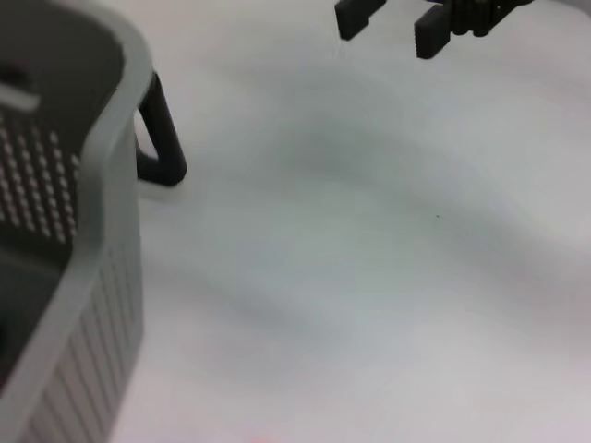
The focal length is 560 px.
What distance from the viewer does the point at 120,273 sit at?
0.268m

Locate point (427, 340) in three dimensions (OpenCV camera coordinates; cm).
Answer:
(9.2, 7.7, 37.7)

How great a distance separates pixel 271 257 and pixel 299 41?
0.878 ft

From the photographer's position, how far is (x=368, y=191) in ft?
1.488

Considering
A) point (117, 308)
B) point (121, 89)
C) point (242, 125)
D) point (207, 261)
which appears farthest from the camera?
point (242, 125)

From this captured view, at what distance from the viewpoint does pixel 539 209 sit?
18.53 inches

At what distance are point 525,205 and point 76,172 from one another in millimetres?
354

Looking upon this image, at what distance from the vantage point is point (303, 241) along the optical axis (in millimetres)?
412

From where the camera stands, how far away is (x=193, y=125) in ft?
1.544

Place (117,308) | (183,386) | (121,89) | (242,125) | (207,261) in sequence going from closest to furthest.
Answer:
(121,89), (117,308), (183,386), (207,261), (242,125)

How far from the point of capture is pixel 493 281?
1.363 feet

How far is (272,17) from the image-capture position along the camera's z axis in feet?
1.921

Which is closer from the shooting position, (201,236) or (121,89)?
(121,89)

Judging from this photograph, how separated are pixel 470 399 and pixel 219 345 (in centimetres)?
16.1

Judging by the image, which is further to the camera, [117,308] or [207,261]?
[207,261]

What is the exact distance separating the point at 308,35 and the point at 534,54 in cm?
25.0

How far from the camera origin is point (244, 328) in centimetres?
36.1

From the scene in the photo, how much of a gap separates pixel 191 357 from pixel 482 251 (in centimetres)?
23.3

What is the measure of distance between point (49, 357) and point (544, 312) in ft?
1.132

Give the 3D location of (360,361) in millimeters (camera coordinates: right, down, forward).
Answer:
(46, 87, 360)

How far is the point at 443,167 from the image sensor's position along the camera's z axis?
485 mm

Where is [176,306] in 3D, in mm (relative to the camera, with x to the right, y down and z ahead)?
(-72, 53, 364)

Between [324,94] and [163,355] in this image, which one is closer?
[163,355]
